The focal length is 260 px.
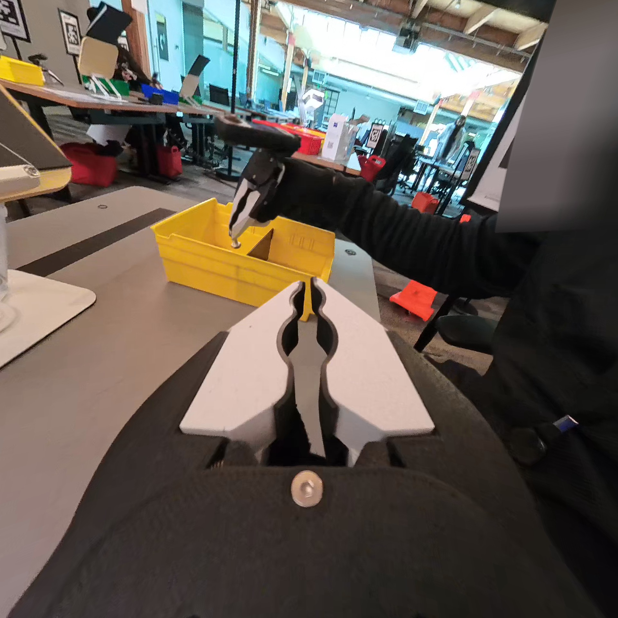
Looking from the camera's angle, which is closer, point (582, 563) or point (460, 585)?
point (460, 585)

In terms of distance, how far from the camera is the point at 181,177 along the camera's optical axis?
10.626 feet

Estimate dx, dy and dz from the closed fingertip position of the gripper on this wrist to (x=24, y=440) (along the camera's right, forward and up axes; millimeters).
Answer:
(-267, 92, -139)

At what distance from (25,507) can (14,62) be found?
2682 mm

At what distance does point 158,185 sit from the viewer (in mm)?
2855

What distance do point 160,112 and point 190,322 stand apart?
9.897 ft

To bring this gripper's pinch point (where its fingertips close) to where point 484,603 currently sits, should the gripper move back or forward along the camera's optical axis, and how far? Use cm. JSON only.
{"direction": "back", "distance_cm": 11.5}

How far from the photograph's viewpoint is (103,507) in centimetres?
5.0

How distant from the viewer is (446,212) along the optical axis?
4750 mm

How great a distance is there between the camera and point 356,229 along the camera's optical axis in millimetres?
452

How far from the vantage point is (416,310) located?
5.850 feet

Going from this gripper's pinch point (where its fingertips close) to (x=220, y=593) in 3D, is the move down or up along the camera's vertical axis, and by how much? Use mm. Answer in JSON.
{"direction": "down", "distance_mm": 57}

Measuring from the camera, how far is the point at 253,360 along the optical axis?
0.270 feet

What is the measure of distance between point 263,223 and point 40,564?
0.45 metres

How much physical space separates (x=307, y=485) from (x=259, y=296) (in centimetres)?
41.5

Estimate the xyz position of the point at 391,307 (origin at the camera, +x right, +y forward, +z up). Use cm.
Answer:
(61.0, 192.4, 1.1)

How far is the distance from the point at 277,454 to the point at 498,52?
7860mm

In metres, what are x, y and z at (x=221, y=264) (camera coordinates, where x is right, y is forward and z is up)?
(-0.142, 0.422, 0.073)

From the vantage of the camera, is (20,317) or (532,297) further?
(20,317)

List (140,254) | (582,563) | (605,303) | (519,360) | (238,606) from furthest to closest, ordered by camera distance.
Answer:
(140,254) → (519,360) → (605,303) → (582,563) → (238,606)

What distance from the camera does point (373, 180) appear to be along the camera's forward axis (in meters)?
2.28

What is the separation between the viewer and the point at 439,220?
0.45 m

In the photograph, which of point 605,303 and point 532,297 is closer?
point 605,303

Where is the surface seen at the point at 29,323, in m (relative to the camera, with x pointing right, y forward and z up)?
(-0.365, 0.338, -0.019)

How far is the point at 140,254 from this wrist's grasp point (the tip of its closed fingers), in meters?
0.51

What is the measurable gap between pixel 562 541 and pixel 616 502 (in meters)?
0.06

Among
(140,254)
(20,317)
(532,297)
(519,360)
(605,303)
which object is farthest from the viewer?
(140,254)
